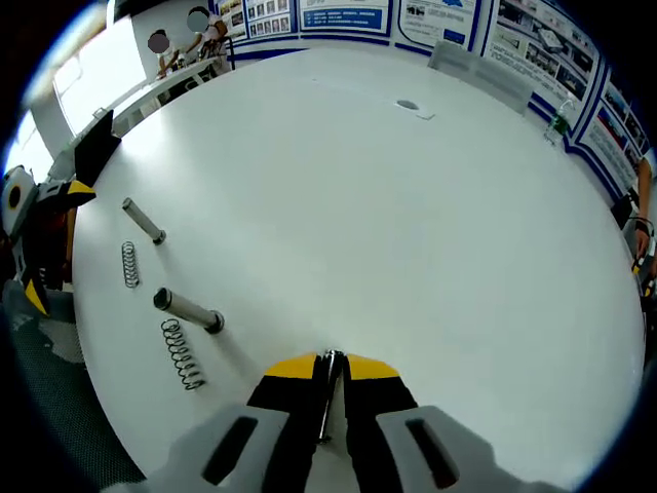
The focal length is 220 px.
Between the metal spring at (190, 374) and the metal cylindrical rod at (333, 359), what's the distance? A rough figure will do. 101 millimeters
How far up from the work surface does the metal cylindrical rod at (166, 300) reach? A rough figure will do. 58 millimeters
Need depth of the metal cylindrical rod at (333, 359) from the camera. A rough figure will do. 113 millimeters
